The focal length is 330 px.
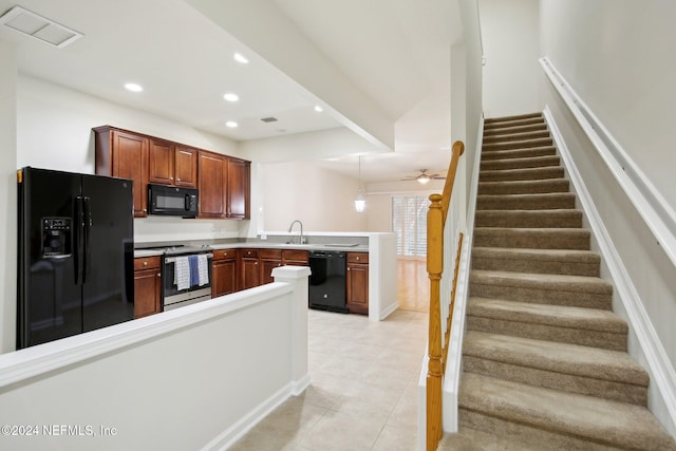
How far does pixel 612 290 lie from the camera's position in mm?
2076

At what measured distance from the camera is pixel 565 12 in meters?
3.39

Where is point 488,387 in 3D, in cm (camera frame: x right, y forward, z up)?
(82, 178, -88)

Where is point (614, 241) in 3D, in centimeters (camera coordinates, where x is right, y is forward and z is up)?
(184, 218, -11)

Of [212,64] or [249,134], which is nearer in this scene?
[212,64]

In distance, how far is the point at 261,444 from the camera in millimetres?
1876

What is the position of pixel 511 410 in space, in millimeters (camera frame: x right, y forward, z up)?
(857, 1613, -911)

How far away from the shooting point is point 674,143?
1.39 meters

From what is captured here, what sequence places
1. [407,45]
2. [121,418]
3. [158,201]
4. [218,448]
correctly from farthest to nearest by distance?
[158,201], [407,45], [218,448], [121,418]

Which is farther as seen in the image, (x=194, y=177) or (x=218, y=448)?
(x=194, y=177)

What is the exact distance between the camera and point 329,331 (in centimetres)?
392

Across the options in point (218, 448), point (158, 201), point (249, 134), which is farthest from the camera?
point (249, 134)

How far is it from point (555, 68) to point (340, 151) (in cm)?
289

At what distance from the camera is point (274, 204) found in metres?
7.05

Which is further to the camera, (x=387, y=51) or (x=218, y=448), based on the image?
(x=387, y=51)

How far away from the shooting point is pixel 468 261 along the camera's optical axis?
2.42 m

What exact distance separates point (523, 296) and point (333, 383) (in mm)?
1567

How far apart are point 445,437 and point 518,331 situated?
874mm

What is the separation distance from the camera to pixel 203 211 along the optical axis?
4.96 metres

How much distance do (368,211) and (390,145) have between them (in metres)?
6.96

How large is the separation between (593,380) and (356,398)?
1.44 m

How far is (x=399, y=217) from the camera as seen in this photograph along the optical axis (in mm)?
11242

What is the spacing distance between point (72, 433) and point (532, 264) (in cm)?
284
